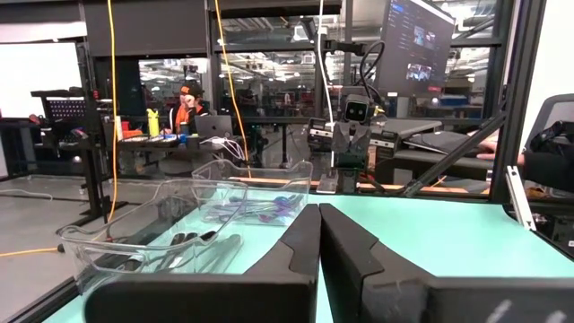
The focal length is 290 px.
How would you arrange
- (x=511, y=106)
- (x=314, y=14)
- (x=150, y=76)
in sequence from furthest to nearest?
(x=150, y=76) > (x=314, y=14) > (x=511, y=106)

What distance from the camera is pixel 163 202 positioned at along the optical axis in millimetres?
612

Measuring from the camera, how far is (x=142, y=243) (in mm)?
520

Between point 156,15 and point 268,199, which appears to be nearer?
point 268,199

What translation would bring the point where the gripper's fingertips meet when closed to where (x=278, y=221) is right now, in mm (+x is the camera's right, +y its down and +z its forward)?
(-34, 102, 511)

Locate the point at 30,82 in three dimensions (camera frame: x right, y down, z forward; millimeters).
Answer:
(-3125, -981, 3461)

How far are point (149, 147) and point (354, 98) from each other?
1953 mm

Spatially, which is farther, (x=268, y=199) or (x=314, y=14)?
(x=314, y=14)

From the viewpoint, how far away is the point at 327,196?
0.755m

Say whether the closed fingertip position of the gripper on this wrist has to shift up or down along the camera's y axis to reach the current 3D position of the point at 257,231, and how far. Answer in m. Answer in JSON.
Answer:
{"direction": "down", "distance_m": 0.115}

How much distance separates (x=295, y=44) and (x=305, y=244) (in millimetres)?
3715

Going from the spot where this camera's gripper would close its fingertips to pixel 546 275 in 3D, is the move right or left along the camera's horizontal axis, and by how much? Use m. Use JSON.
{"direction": "right", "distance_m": 0.376}

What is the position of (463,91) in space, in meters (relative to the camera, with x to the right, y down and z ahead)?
(2.062, -0.862, 3.425)

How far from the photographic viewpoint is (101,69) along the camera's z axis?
3543 millimetres

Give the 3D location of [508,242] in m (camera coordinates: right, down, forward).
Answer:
(0.405, 0.144, 0.530)

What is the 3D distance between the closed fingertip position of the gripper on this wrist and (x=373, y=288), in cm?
5.6

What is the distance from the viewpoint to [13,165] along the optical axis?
381.6cm

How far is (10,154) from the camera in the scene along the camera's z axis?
378.3cm

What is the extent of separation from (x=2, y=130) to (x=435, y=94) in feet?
16.433

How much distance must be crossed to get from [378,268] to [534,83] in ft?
2.679

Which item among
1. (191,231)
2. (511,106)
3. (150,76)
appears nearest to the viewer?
(191,231)

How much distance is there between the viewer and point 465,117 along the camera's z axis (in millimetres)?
3476

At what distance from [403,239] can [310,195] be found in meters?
0.284

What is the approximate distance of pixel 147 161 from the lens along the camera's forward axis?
3.574 metres

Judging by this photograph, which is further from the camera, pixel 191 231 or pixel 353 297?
pixel 191 231

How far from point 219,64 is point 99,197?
1983 mm

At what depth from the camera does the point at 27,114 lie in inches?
138.80
